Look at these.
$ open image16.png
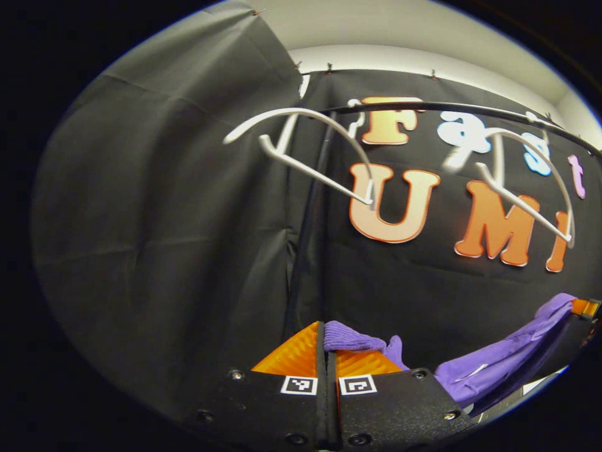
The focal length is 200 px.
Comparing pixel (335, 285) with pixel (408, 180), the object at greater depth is pixel (335, 285).
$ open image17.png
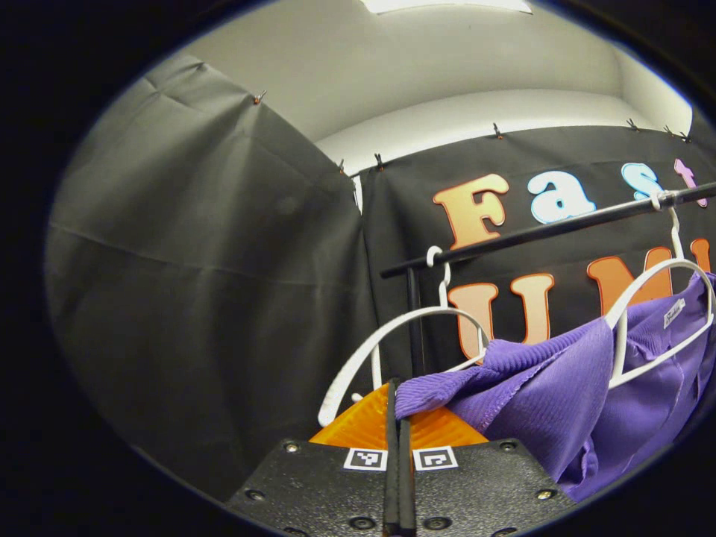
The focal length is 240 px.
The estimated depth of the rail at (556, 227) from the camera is 181 mm.
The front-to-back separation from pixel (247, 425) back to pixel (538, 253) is 214 mm.
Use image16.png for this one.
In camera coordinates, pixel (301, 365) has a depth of 79 mm.
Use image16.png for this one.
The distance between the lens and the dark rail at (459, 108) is 173 mm.
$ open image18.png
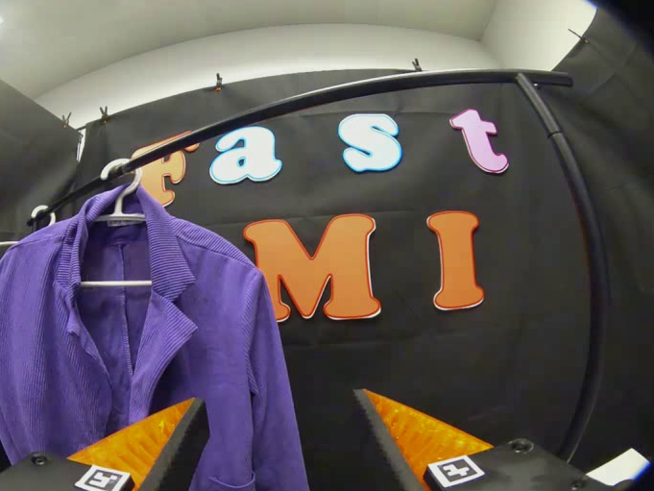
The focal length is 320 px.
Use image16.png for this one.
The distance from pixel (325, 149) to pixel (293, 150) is 569 mm.
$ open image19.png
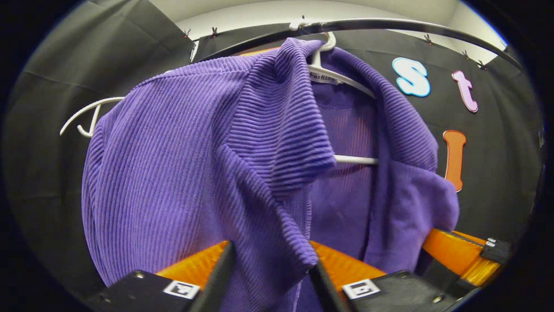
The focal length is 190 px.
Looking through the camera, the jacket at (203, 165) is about 113 mm away.
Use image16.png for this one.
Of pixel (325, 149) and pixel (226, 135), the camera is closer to pixel (325, 149).
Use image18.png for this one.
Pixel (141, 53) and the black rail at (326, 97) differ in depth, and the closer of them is the black rail at (326, 97).
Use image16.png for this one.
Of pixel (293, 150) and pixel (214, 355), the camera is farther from pixel (293, 150).
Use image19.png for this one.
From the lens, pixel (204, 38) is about 869 mm away.
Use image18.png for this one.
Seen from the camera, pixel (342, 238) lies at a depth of 900 mm.
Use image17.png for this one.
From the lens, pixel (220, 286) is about 375 mm away.
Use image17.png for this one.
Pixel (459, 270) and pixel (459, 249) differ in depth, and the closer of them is pixel (459, 249).
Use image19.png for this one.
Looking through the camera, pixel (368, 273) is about 70 mm away.
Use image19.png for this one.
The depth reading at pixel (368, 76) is 150 mm.
